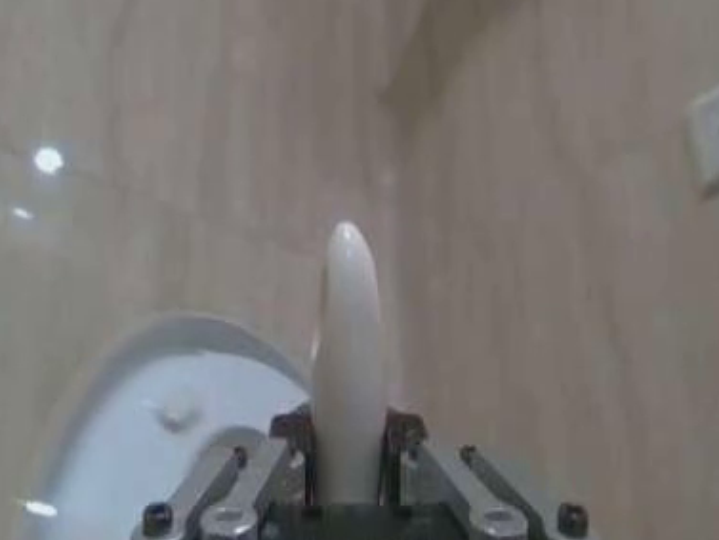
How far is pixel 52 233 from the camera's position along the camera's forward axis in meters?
0.765

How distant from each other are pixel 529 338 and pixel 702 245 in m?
0.243

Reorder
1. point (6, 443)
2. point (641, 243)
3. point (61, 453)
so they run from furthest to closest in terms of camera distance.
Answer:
point (641, 243)
point (6, 443)
point (61, 453)

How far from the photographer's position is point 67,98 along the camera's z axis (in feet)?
2.694

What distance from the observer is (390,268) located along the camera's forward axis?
1.117 m

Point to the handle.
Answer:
[349,348]

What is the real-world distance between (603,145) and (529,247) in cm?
14.9

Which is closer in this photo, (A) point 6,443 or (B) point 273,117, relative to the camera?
(A) point 6,443

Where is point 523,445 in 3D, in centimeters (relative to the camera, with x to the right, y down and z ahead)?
(22.4, 18.1, 87.3)

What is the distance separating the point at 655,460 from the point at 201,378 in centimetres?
53.4

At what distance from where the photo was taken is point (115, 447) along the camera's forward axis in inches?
18.25

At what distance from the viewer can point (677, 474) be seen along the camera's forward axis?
28.39 inches

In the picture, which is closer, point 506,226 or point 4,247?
point 4,247

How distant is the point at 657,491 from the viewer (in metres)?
0.735

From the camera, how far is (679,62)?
0.791 meters

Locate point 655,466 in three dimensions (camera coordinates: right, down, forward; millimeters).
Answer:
(342, 171, 742)

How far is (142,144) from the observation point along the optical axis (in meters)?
0.876

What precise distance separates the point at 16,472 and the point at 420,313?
2.109ft
